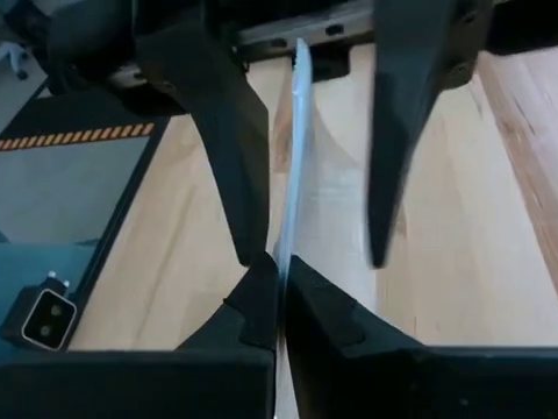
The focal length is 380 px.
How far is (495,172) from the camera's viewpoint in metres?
0.348

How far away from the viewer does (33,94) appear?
2539 millimetres

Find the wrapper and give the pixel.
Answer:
(288, 210)

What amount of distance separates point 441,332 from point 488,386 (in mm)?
263

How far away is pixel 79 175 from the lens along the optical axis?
178.9 centimetres

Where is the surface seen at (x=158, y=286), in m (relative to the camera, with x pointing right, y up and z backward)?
(-0.113, -0.072, -0.347)

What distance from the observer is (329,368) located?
0.063 m

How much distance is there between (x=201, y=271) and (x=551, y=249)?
0.922 feet

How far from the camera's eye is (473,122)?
391 millimetres

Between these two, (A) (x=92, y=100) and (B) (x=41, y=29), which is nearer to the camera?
(B) (x=41, y=29)

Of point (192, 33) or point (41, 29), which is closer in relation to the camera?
point (192, 33)

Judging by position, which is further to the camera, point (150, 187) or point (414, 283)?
point (150, 187)

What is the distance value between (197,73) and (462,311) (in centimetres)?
25.2

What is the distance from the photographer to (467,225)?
12.61 inches

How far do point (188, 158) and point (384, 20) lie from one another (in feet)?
1.253

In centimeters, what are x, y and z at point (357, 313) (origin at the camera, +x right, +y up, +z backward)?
(1.5, -1.9, -7.2)

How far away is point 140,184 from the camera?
44.6cm

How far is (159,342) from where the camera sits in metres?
0.311
